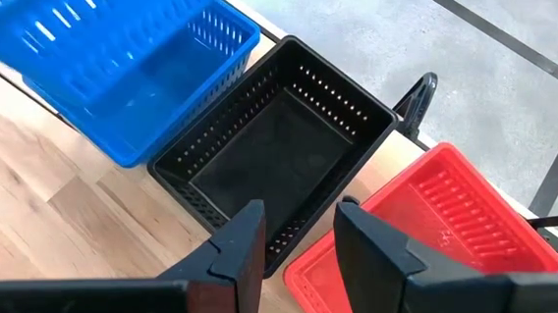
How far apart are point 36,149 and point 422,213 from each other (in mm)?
389

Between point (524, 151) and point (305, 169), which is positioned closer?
point (305, 169)

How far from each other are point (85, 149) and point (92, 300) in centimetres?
34.3

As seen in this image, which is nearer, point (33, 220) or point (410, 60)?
point (33, 220)

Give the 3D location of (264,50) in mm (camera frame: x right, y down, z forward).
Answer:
(-16, -117, 352)

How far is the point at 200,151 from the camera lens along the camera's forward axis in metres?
0.272

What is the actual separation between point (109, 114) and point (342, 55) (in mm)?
1297

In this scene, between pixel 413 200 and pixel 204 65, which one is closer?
pixel 413 200

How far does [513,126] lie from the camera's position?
4.790 ft

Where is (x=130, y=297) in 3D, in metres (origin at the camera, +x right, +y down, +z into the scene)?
(-0.016, 0.015, 0.034)

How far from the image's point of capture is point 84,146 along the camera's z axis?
12.82 inches

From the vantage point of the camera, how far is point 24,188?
1.004 ft

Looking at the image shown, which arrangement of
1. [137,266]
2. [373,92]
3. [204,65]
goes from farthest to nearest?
[373,92] > [204,65] > [137,266]

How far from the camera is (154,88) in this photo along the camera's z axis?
33.7 cm

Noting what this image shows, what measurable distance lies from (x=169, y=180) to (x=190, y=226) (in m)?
0.105

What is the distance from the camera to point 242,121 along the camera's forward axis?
29.9 centimetres

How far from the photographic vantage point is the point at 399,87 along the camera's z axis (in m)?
1.442

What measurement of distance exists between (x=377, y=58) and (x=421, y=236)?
134.1 cm

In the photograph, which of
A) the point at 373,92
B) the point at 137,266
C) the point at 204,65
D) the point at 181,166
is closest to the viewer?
the point at 181,166

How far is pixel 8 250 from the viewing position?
0.943ft

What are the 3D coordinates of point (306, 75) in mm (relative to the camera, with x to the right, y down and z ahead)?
(24, -73, 286)

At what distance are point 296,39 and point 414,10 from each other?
1628 millimetres

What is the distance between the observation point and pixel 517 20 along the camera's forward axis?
1674 millimetres
